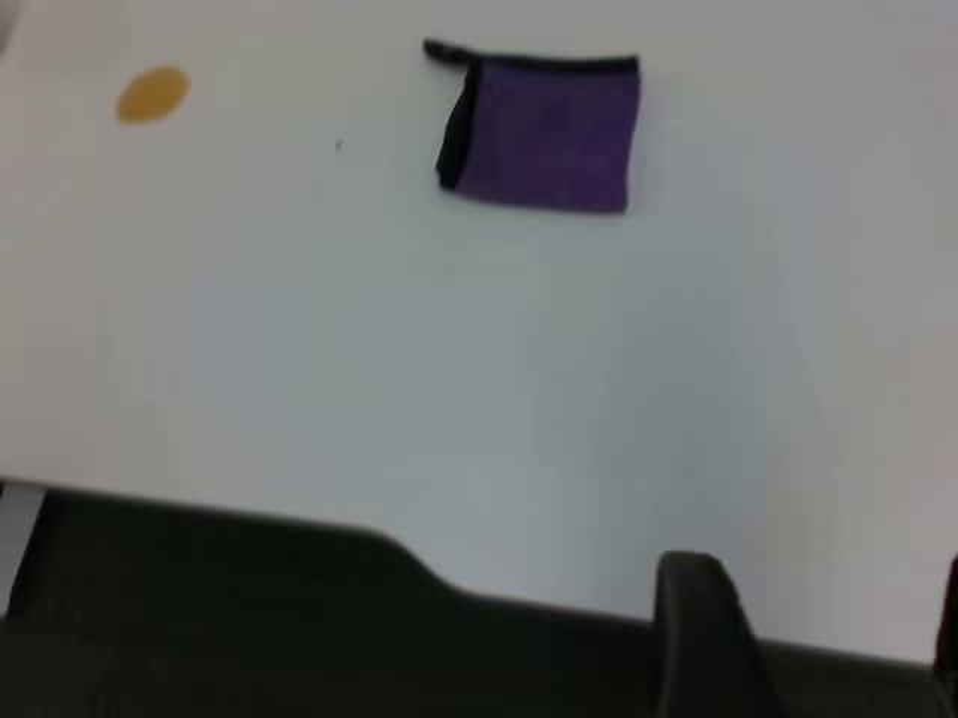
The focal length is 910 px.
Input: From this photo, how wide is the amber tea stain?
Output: 4.9 centimeters
